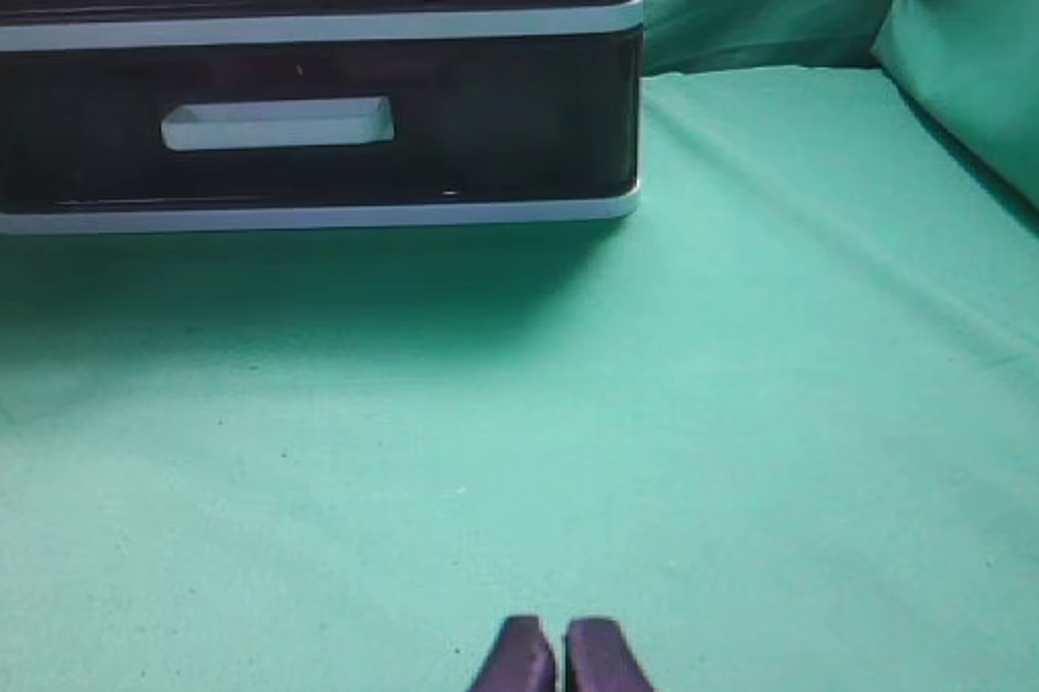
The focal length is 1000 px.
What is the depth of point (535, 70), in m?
0.468
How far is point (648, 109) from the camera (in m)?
0.624
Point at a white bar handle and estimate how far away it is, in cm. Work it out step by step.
Position in the image: (331, 119)
Opposite edges: (162, 129), (390, 119)
Apparent span = sqrt((390 - 162)^2 + (129 - 119)^2) = 228 px
True span: about 10.6 cm
Depth = focal length * true span / apparent span = 1000 * 10.6 / 228 = 46.5 cm
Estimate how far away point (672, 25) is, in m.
0.671
